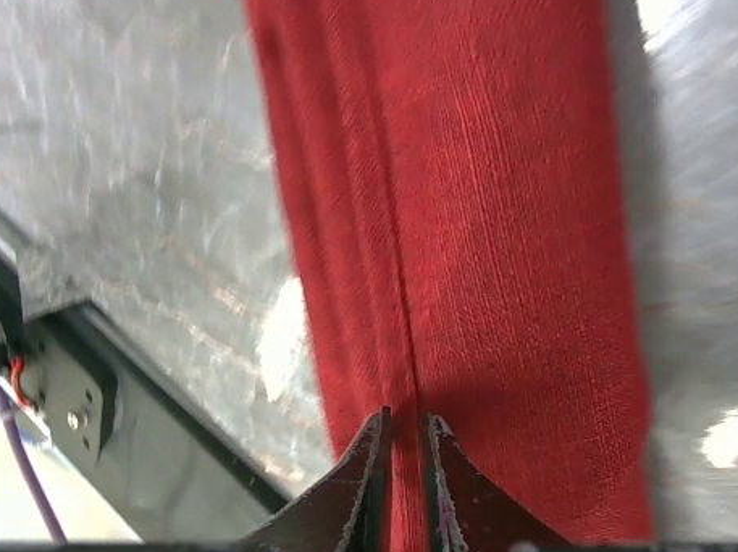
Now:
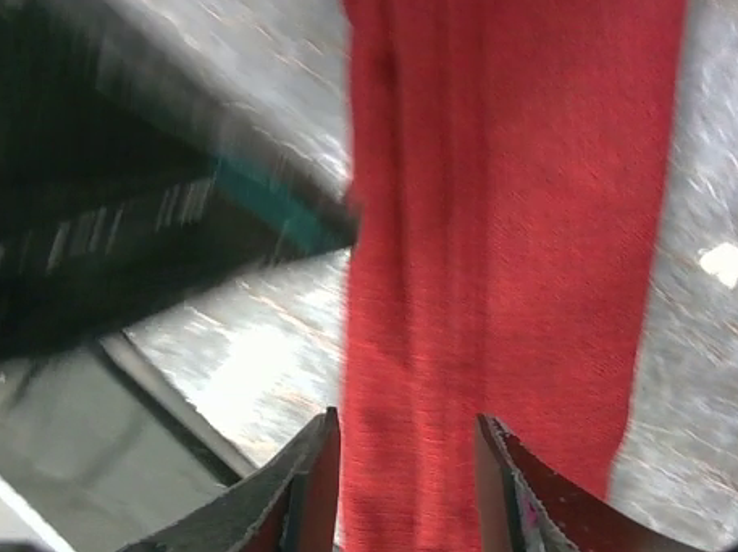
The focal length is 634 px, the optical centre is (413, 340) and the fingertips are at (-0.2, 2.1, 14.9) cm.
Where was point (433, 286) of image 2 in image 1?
[353, 282]
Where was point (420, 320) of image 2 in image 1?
[349, 325]
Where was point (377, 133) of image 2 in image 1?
[281, 117]
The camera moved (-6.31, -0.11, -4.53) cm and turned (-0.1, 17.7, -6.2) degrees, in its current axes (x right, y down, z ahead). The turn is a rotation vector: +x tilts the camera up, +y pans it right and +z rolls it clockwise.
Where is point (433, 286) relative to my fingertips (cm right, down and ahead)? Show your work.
In image 1: (353, 282)
Lens distortion: small
Corrected for the turn = (353, 282) rotated by (0.1, -17.7, 6.2) degrees = (150, 258)
Parallax in x = 150 - 433 = -283 px
Pixels from centre = 150 - 413 = -263 px
Depth = (focal length * move right - pixels from centre * move ahead) / parallax = (634 * (-6.31) - (-263) * (-4.53)) / (-283) = (-4000.54 - 1191.39) / (-283) = -5191.93 / (-283) = 18.3 cm
Right of the camera = (x - centre x) * depth / focal length = (433 - 413) * 18.3 / 634 = 0.6 cm
Down from the camera = (y - centre y) * depth / focal length = (286 - 340) * 18.3 / 634 = -1.6 cm
From the fingertips = (right, down, depth) - fingertips = (0.6, -1.6, 18.3) - (-0.2, 2.1, 14.9) = (0.8, -3.7, 3.4) cm
Between the fingers? no
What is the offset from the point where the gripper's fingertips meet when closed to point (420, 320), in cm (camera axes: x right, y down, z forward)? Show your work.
In image 1: (349, 325)
Lens distortion: small
Corrected for the turn = (349, 325) rotated by (0.1, -17.7, 6.2) degrees = (141, 304)
Parallax in x = 141 - 420 = -279 px
Pixels from centre = 141 - 413 = -272 px
Depth = (focal length * move right - pixels from centre * move ahead) / parallax = (634 * (-6.31) - (-272) * (-4.53)) / (-279) = (-4000.54 - 1232.16) / (-279) = -5232.7 / (-279) = 18.8 cm
Right of the camera = (x - centre x) * depth / focal length = (420 - 413) * 18.8 / 634 = 0.2 cm
Down from the camera = (y - centre y) * depth / focal length = (320 - 340) * 18.8 / 634 = -0.6 cm
From the fingertips = (right, down, depth) - fingertips = (0.2, -0.6, 18.8) - (-0.2, 2.1, 14.9) = (0.4, -2.7, 3.9) cm
Between the fingers? no
